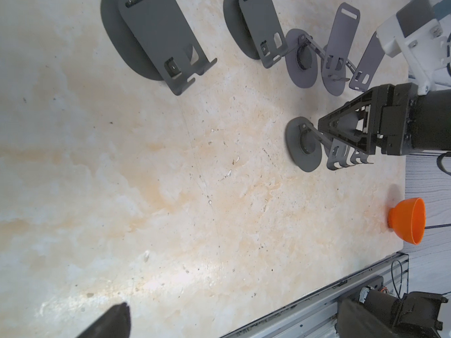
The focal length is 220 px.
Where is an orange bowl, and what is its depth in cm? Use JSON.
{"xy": [407, 216], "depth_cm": 54.0}
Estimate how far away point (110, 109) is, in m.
0.197
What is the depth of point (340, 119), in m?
0.286
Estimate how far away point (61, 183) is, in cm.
17.8
